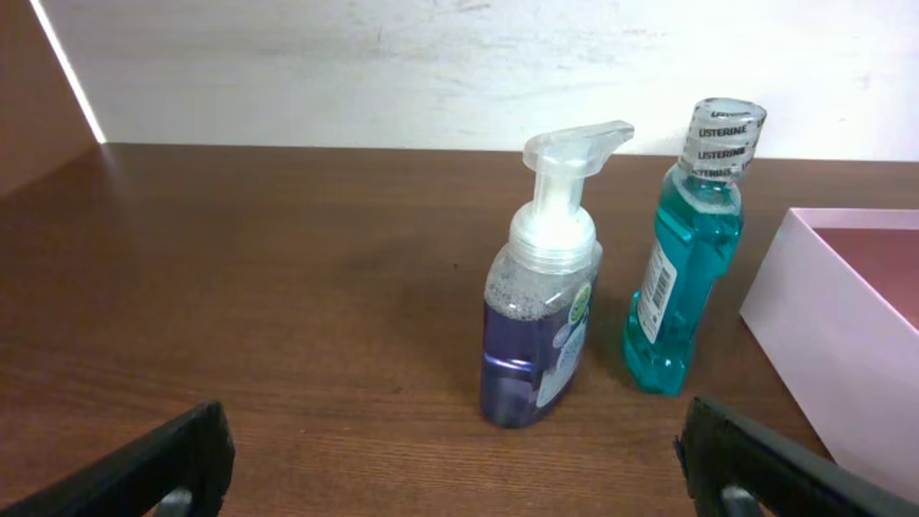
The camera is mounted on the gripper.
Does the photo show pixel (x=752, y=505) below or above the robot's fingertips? below
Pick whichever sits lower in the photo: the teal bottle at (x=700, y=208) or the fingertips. the fingertips
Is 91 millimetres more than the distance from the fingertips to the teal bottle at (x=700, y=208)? no
